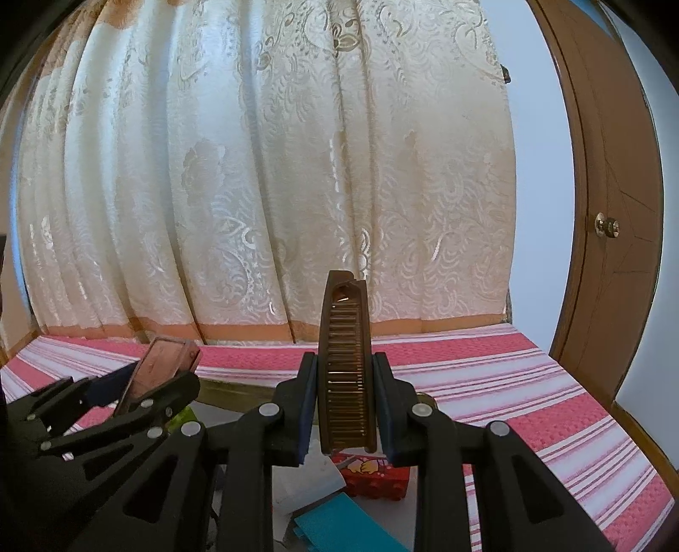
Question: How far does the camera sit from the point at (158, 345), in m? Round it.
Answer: 0.15 m

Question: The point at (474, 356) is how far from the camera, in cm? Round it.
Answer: 33 cm

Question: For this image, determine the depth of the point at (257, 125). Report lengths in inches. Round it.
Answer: 11 in

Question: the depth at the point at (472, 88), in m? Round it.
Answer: 0.24 m

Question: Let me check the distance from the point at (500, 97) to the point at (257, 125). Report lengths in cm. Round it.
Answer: 34 cm

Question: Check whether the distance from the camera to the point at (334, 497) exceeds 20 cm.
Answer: no

